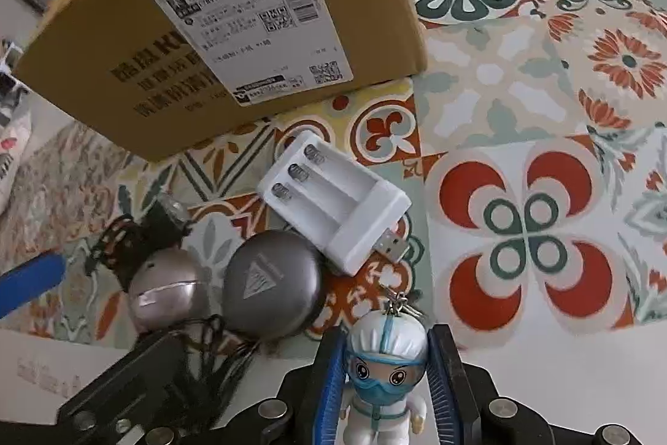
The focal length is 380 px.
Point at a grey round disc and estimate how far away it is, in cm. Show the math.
Location: (272, 283)
Edge pixels: (271, 338), (275, 230)
Apparent span = sqrt((275 - 271)^2 + (338 - 230)^2) = 108 px
Real span: about 5.2 cm
Distance = focal length * real span / apparent span = 380 * 5.2 / 108 = 18.3 cm
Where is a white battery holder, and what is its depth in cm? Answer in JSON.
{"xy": [330, 197], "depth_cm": 19.5}
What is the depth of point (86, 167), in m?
0.314
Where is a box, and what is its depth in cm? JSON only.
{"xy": [119, 55], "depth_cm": 15.0}
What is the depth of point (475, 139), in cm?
19.0
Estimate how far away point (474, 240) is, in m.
0.175
